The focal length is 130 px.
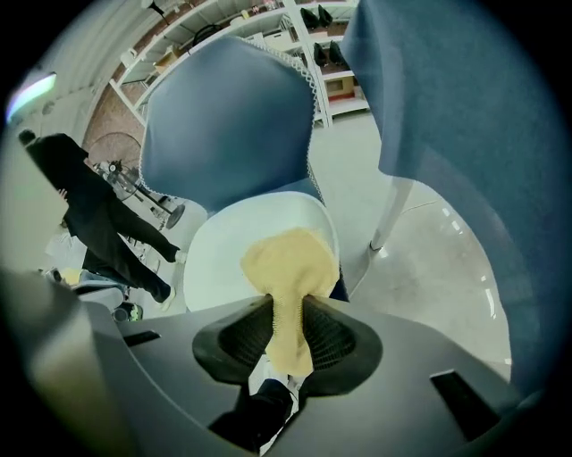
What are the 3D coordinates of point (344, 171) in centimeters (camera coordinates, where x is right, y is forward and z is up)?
(41.7, 91.4, 43.2)

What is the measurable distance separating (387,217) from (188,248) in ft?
4.99

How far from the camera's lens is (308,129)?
22.6cm

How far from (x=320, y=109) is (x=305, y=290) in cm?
187.2

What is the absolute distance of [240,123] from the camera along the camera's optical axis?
215mm

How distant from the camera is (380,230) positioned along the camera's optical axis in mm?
468

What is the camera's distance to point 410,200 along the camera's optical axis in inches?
25.15

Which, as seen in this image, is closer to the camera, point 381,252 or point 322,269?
point 322,269

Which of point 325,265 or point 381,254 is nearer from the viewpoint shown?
point 325,265

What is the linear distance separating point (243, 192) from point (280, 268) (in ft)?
1.02

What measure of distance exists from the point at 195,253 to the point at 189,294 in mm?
116

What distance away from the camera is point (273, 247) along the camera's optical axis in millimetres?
112

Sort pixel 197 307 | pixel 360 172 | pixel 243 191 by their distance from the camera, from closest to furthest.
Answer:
1. pixel 197 307
2. pixel 243 191
3. pixel 360 172

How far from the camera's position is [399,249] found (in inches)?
21.48

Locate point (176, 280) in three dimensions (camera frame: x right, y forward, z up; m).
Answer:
(-1.014, 0.968, -0.463)

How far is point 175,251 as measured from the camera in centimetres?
98.6

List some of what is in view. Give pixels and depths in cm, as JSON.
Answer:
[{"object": "white seat", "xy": [241, 245], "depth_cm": 30.6}, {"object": "yellow cloth", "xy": [289, 264], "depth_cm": 10.7}]

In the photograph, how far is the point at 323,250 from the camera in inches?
4.62
